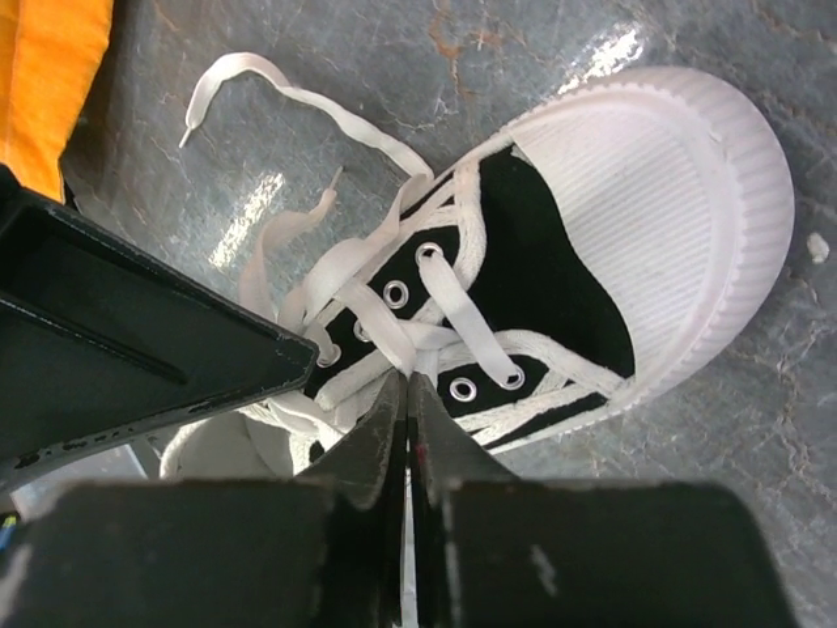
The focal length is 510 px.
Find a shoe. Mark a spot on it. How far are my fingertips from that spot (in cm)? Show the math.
Where the fingertips would meet: at (409, 386), depth ≈ 14.9 cm
Shoe: at (559, 278), depth ≈ 14.4 cm
Forward = object depth - fingertip depth = 14.4 - 14.9 = -0.5 cm
Right of the fingertips ≈ 4.2 cm
Down from the fingertips ≈ -3.1 cm
Total distance = sqrt(forward^2 + right^2 + down^2) = sqrt((-0.5)^2 + 4.2^2 + (-3.1)^2) = 5.2 cm
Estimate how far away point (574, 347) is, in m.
0.146
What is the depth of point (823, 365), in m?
0.147
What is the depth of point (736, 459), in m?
0.168
